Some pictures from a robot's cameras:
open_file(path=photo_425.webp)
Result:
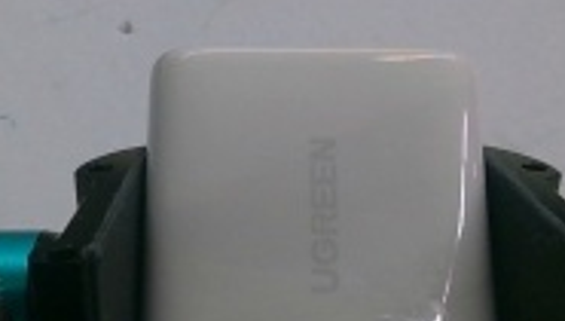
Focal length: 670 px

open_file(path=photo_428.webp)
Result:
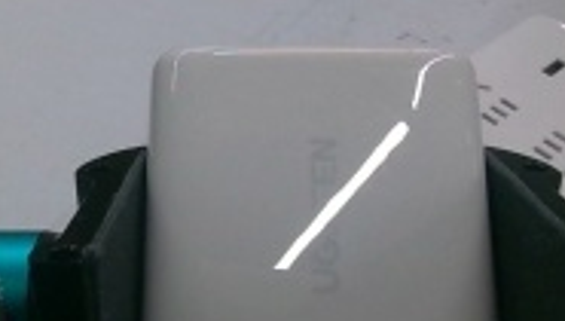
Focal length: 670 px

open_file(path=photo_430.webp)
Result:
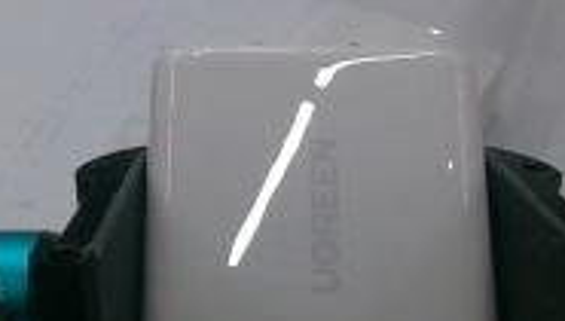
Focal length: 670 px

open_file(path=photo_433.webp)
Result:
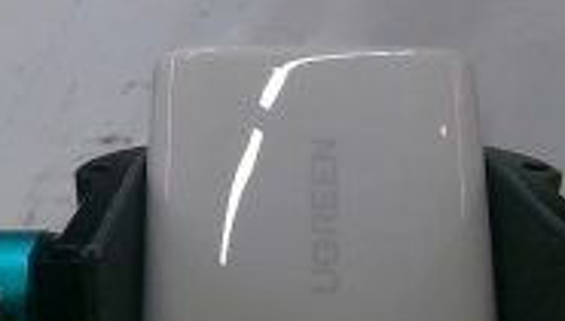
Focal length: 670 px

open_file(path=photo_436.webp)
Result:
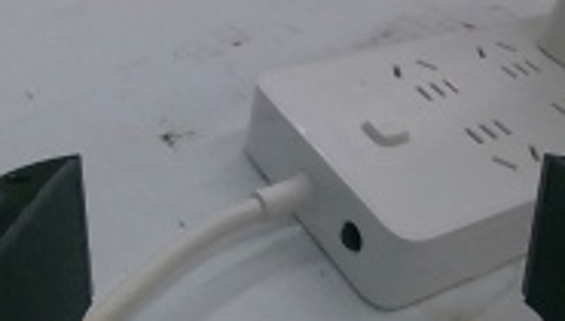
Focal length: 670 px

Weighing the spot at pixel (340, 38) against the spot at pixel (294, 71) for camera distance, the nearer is the spot at pixel (294, 71).
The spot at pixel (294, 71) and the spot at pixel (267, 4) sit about 4.4 inches from each other.
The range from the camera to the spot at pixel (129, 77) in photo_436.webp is 10.5 inches.
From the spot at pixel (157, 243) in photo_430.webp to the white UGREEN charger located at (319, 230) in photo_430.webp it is 0.9 inches.
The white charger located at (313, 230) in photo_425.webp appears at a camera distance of 3.6 inches.
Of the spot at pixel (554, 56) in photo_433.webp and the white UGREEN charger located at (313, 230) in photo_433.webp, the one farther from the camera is the spot at pixel (554, 56) in photo_433.webp.
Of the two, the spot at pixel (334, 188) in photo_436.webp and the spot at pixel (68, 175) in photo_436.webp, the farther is the spot at pixel (334, 188) in photo_436.webp.
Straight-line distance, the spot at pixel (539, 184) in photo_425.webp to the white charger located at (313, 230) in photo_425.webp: 1.3 inches.
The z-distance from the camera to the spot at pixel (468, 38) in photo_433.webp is 11.5 inches.
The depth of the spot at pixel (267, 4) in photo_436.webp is 13.1 inches.
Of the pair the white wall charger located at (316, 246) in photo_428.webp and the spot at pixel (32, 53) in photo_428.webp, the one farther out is the spot at pixel (32, 53) in photo_428.webp.
